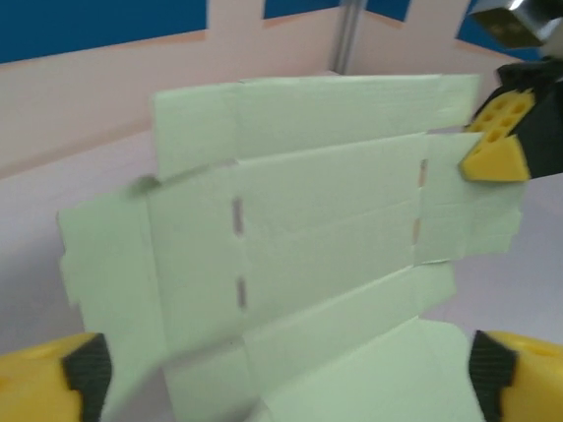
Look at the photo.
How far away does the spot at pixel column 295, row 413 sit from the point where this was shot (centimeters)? 23.8 cm
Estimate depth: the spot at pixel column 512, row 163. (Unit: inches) 9.9 in
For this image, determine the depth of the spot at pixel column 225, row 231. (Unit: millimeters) 194 mm
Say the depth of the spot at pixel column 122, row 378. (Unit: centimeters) 17.7 cm
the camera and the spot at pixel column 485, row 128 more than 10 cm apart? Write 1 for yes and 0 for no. 1
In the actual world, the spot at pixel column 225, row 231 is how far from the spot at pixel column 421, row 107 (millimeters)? 144 mm
